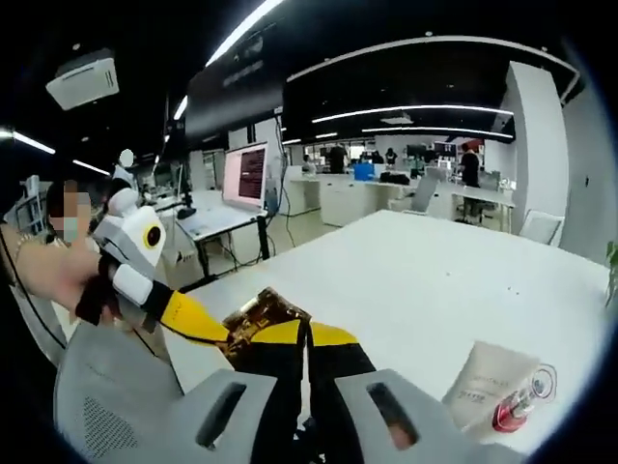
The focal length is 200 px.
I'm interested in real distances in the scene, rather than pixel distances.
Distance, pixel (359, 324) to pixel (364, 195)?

about 2.46 meters

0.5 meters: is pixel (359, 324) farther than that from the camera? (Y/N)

N

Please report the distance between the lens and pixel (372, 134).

about 5.02 meters

